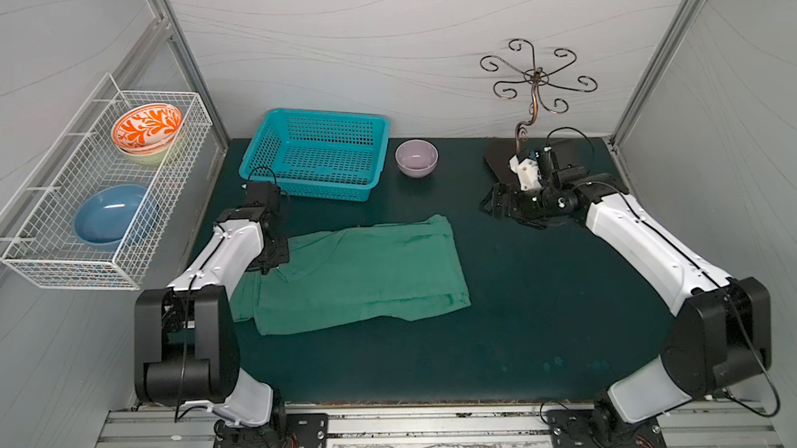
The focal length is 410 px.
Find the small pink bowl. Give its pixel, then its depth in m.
(416, 158), 1.145 m
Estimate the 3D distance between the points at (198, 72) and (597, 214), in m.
0.988
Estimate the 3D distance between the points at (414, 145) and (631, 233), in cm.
67.5
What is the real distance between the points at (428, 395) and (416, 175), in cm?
53.7
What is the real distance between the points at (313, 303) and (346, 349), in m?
0.120
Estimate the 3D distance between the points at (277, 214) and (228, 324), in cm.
30.0
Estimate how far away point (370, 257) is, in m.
0.954
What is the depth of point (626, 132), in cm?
121.3
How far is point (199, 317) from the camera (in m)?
0.448
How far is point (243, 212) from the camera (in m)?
0.661
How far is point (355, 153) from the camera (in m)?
1.198
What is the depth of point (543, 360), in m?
0.834
